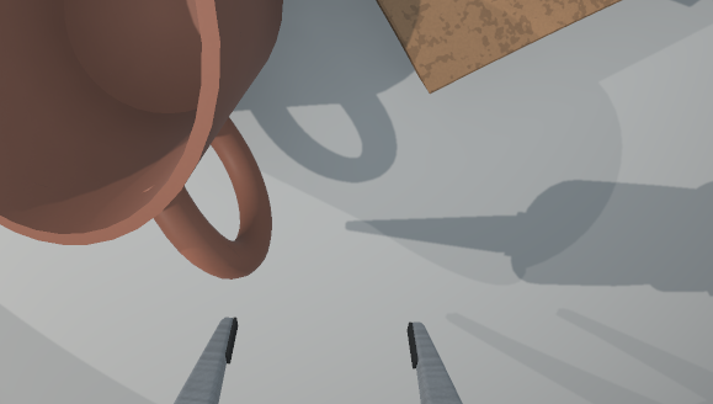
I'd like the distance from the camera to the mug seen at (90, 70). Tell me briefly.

Depth: 13.3 cm.

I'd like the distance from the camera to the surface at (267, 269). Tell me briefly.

Depth: 18.6 cm.

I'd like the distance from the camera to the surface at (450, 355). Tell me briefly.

Depth: 21.9 cm.

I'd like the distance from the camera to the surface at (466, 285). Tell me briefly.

Depth: 19.4 cm.

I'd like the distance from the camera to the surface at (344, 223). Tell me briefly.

Depth: 17.5 cm.

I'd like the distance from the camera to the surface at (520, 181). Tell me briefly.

Depth: 16.7 cm.

